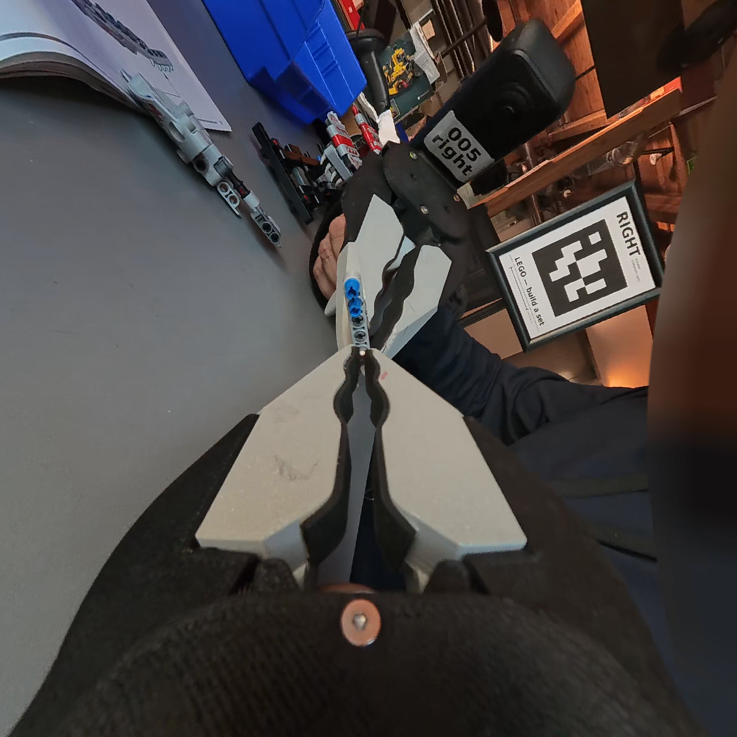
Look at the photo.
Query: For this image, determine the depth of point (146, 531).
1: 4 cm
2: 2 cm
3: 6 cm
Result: 3
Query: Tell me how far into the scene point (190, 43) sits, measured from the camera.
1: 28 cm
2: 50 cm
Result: 1
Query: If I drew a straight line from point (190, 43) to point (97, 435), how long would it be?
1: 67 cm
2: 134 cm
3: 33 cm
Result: 3
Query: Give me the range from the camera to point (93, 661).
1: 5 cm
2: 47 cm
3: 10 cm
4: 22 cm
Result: 1
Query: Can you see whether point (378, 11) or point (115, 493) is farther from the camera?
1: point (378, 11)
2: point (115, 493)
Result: 1
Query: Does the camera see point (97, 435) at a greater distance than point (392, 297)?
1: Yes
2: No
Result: 2
